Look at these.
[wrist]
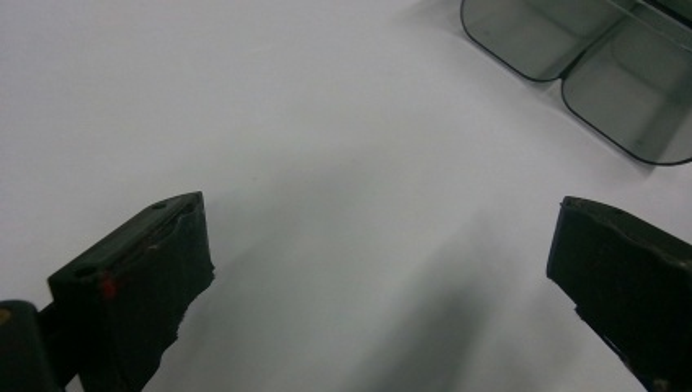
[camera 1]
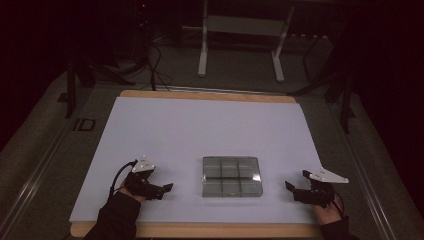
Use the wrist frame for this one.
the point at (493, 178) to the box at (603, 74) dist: 103mm
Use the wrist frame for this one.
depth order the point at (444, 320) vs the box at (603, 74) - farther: The box at (603, 74)
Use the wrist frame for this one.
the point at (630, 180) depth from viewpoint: 149mm
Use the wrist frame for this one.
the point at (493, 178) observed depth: 140mm
